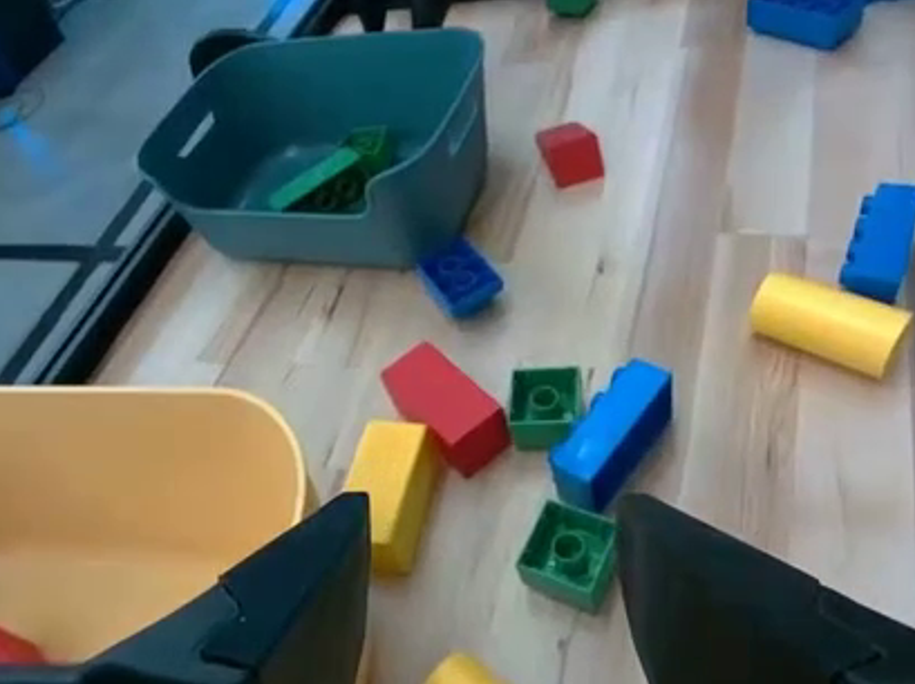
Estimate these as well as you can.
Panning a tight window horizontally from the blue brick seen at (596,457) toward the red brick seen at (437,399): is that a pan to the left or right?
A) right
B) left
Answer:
B)
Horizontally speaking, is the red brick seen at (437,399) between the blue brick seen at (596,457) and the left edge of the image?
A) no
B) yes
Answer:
B)
